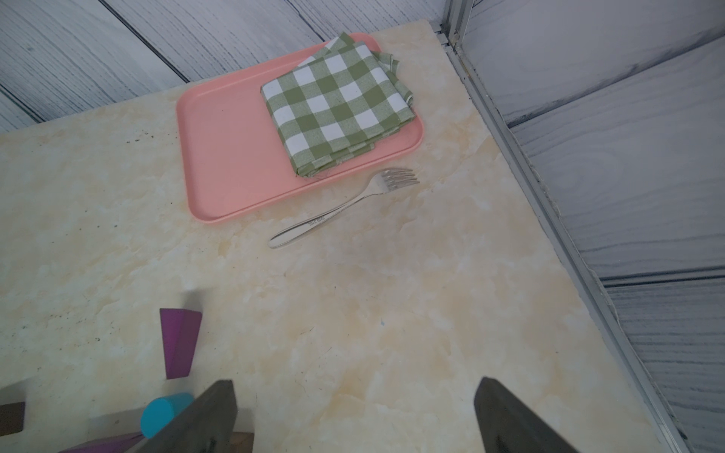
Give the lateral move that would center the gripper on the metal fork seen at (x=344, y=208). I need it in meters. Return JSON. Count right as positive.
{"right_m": -0.018}
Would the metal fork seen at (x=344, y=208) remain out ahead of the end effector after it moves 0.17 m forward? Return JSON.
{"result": true}
